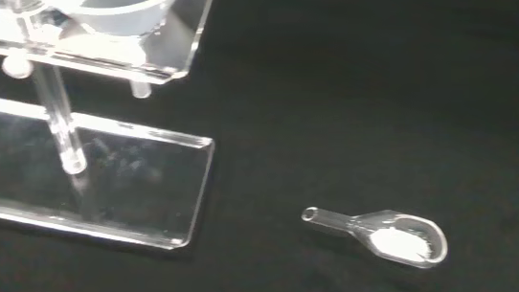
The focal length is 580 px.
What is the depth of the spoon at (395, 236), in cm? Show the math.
Actual size ~ 10.9 cm
Edges: (303, 211), (447, 250)
Apparent size = sqrt((447 - 303)**2 + (250 - 211)**2) = 149 px
Distance = focal length * actual size / apparent size = 580 * 10.9 / 149 = 42.4 cm
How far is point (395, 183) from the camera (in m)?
0.481
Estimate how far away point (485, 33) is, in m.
0.604
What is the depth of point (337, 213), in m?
0.448
